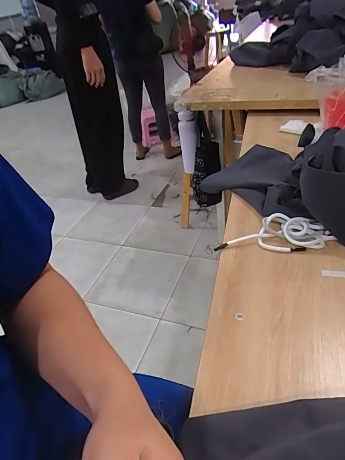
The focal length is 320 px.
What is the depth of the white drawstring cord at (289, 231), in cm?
50.2
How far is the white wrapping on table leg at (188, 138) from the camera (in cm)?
130.0
